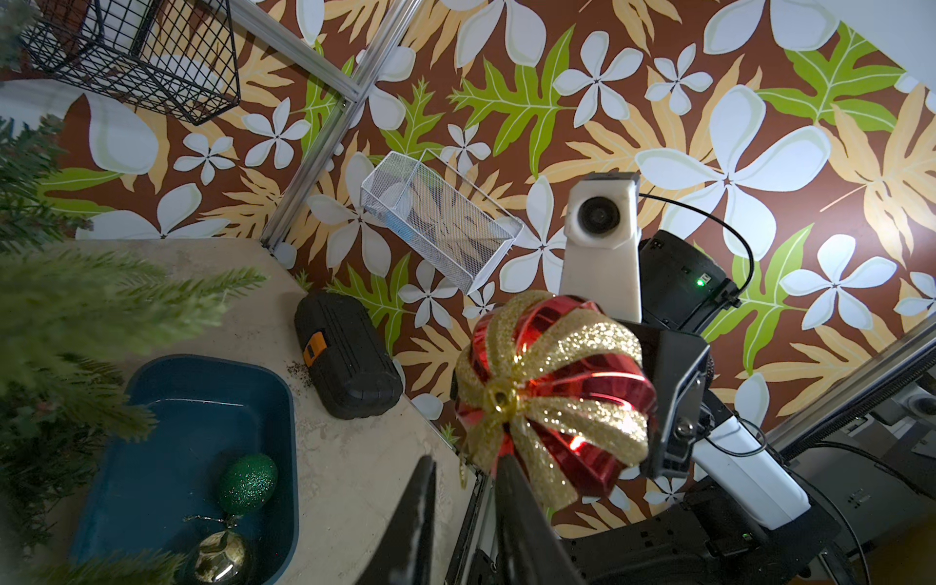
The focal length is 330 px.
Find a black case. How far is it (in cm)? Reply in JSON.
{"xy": [356, 379], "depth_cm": 55.3}
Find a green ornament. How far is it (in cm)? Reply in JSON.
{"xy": [248, 480], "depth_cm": 35.8}
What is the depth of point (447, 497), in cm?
59.8
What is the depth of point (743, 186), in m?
0.548
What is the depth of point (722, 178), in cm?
55.5
